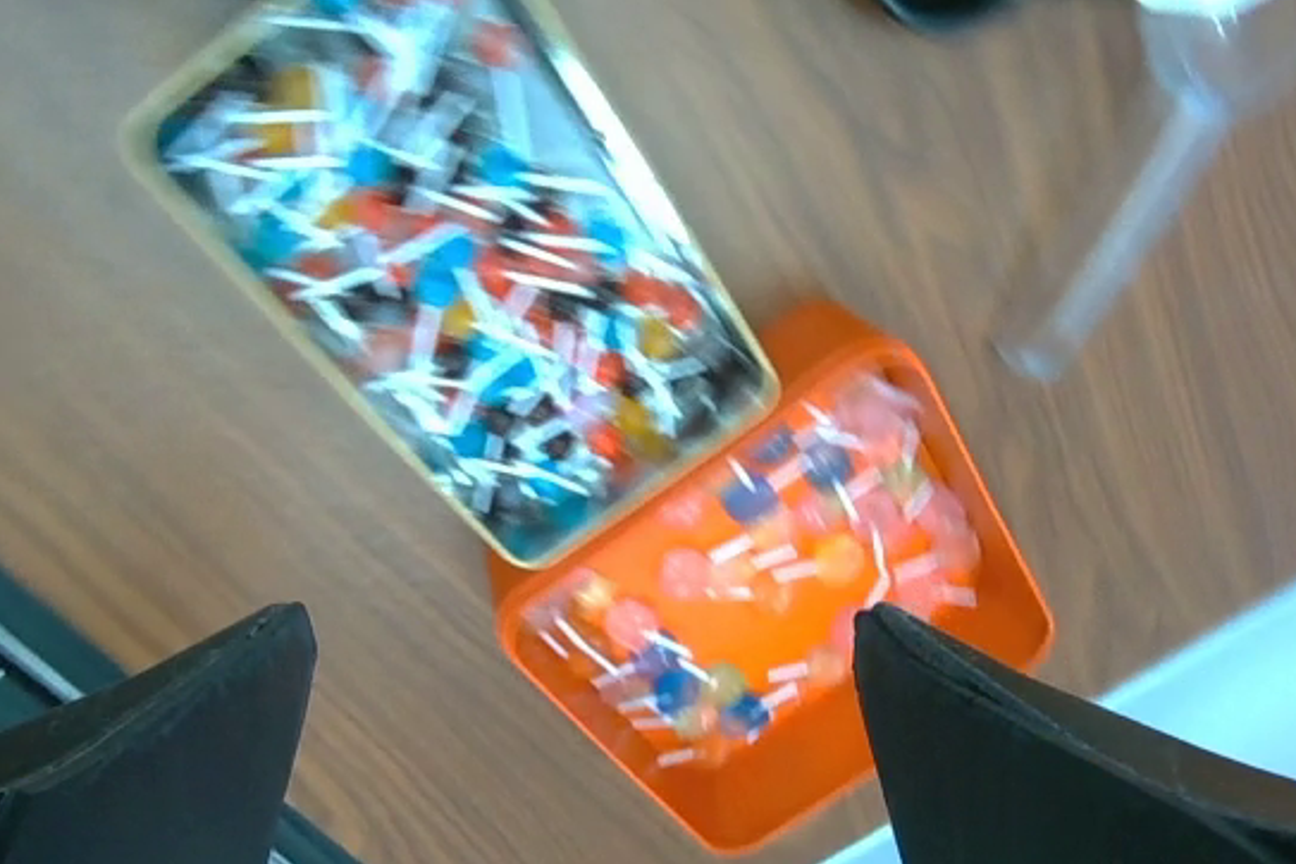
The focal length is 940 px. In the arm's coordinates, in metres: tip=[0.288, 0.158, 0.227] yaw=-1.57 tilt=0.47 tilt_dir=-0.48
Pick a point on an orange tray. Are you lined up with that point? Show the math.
Orange tray: at (741, 800)
Going straight down, the gripper lands at: (449, 304)
Gap right in the image ~ 0.121 m
Gap up in the image ~ -0.243 m
Image right, in the arm's axes = (cos(yaw), sin(yaw)) = (cos(-1.57), sin(-1.57)) = (0.001, -1.000)
Image up, in the arm's axes = (-sin(yaw), cos(yaw)) = (1.000, 0.001)
Move = gap right * image right + gap up * image up = 0.121 * (0.001, -1.000) + (-0.243) * (1.000, 0.001) = (-0.243, -0.121) m
Target = tip + move = (0.288, 0.158) + (-0.243, -0.121) = (0.045, 0.037) m
Length of the move = sqrt((-0.243)**2 + (-0.121)**2) = 0.271 m
Lined up (within 0.02 m)? 0.271 >= 0.02, so no
